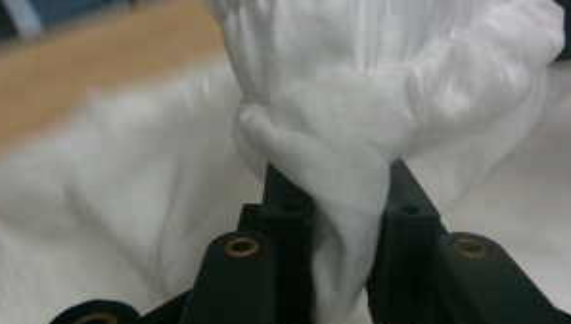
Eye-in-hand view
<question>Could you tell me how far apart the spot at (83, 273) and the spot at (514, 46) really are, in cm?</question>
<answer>About 21.3 cm</answer>
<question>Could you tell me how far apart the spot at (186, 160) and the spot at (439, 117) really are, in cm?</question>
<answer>About 18.3 cm</answer>
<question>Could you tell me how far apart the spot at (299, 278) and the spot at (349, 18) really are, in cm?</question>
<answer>About 5.5 cm</answer>
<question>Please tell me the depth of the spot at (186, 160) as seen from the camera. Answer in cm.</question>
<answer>About 26.0 cm</answer>
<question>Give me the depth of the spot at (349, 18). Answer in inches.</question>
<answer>About 3.5 in</answer>
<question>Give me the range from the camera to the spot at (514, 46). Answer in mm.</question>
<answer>About 116 mm</answer>
